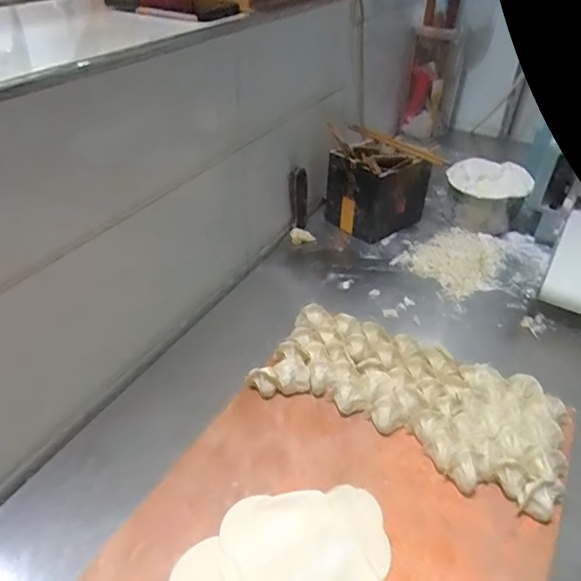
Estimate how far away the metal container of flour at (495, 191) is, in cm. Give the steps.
Edge pixels: (447, 185), (534, 185)
Actual size ≈ 16.2 cm
Apparent size = 534 − 447 = 87 px
Focal length ≈ 490 px
Depth = focal length × actual size / apparent size = 490 × 16.2 / 87 = 91.2 cm
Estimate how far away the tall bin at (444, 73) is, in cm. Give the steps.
Edge pixels: (443, 28), (422, 141)
Actual size ≈ 28.1 cm
Apparent size = √((443 − 422)² + (141 − 28)²) = 115 px
Depth = focal length × actual size / apparent size = 490 × 28.1 / 115 = 119.7 cm
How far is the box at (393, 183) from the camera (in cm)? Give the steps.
Edge pixels: (328, 162), (446, 162)
Actual size ≈ 21.6 cm
Apparent size = 446 − 328 = 118 px
Depth = focal length × actual size / apparent size = 490 × 21.6 / 118 = 89.7 cm
